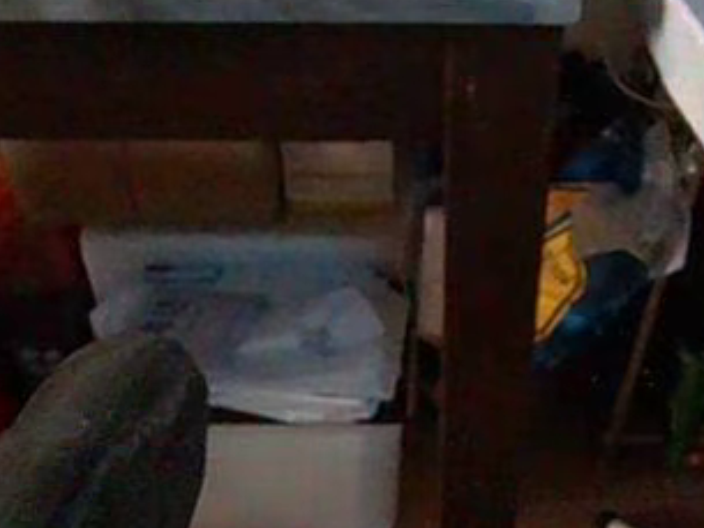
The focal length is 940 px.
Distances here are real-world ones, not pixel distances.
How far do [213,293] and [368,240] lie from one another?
17.9cm

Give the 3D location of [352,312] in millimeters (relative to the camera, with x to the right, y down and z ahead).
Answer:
(2, 51, 973)

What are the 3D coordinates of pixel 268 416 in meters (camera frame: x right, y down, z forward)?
(-0.079, 0.150, 0.922)

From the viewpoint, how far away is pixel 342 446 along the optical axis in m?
0.934

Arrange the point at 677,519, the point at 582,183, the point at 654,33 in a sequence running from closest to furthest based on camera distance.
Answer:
1. the point at 654,33
2. the point at 582,183
3. the point at 677,519

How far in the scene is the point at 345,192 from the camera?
1.102m

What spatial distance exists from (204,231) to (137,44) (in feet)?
1.894

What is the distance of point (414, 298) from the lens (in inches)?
41.10

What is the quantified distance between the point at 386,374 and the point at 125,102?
0.455 meters

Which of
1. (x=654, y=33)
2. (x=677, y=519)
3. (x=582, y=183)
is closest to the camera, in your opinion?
(x=654, y=33)

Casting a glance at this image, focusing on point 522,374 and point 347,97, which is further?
point 522,374

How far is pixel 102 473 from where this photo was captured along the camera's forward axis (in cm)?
7.4

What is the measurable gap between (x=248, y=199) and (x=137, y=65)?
1.835 feet

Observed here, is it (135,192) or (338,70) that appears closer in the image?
(338,70)

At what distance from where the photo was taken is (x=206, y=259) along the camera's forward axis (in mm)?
1078

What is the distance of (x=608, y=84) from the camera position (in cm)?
101.3

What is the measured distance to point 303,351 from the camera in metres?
0.945

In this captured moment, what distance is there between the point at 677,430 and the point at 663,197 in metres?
0.300

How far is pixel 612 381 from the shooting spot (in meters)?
1.084

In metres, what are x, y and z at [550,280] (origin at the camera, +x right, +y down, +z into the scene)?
(0.186, 0.016, 0.860)

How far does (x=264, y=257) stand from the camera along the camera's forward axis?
106.9cm

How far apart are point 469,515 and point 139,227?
55.9 cm
